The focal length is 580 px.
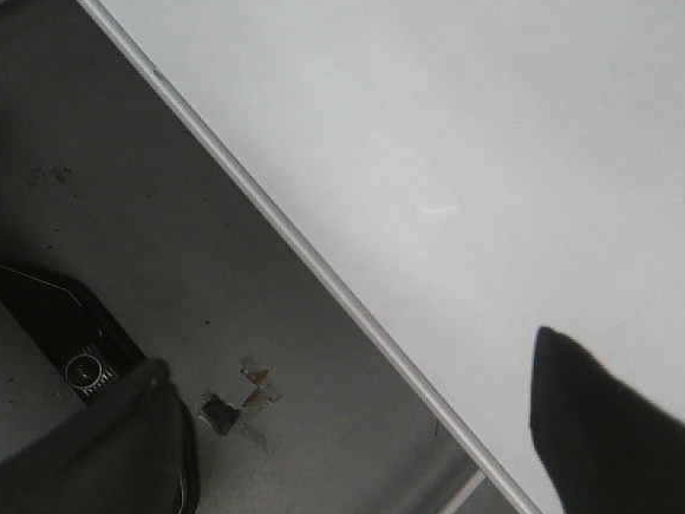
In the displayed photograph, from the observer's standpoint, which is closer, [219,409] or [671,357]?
[671,357]

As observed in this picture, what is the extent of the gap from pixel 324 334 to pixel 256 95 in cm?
77.1

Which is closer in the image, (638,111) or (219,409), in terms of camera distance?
(638,111)

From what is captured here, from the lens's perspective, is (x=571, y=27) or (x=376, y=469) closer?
(x=571, y=27)

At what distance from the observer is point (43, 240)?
107.1cm

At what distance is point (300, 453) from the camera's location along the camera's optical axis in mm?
1095

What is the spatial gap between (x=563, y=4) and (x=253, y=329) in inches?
35.91

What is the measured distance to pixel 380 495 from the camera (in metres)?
1.11

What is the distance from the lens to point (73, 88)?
3.710 ft

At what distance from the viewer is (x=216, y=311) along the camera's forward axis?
43.67 inches

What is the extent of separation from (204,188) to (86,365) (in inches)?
16.21

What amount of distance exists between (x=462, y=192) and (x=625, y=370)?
14.6 cm

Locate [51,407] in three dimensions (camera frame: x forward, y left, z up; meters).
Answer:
(0.770, 0.376, -0.193)

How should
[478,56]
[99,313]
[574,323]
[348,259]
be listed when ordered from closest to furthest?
[478,56] < [574,323] < [348,259] < [99,313]

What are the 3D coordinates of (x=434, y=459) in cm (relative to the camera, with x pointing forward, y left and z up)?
(114.0, -17.7, -38.9)

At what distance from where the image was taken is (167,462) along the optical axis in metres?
0.11

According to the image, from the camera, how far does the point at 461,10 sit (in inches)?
12.53

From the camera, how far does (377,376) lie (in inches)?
44.98

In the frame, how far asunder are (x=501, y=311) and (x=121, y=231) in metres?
0.89

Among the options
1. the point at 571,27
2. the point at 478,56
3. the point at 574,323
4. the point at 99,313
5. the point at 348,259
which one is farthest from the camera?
the point at 99,313

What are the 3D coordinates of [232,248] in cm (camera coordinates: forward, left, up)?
(113.3, 21.5, 1.6)

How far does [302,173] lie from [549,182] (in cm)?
17.4

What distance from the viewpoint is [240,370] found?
1.10 m
